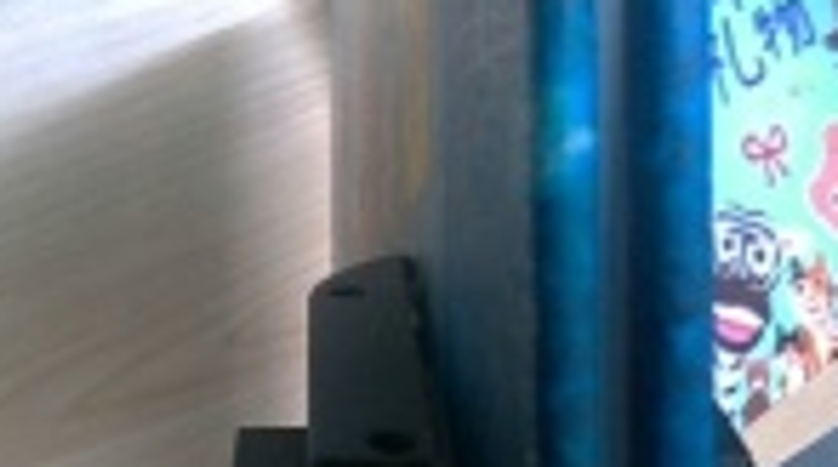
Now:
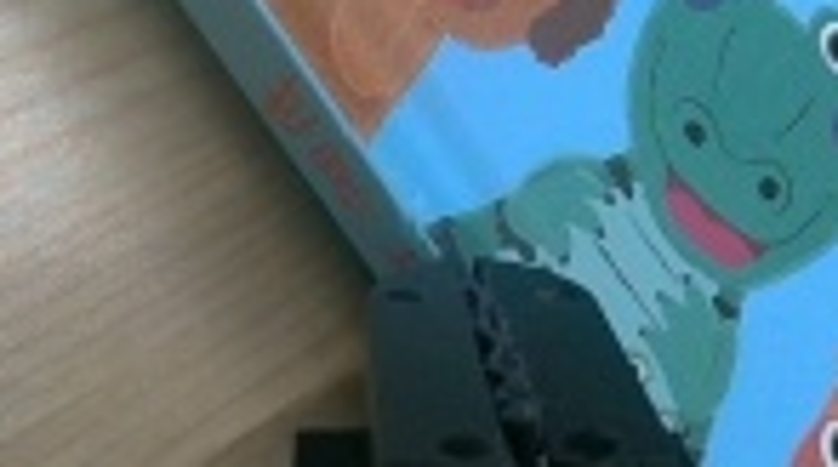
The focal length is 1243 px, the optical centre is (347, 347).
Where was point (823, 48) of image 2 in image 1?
hidden
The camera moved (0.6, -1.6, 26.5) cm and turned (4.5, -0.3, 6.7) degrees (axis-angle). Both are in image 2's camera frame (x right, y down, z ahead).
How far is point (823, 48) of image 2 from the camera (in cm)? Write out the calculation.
Same point in image 1: hidden, so can't triangulate
Depth ≈ 15.2 cm
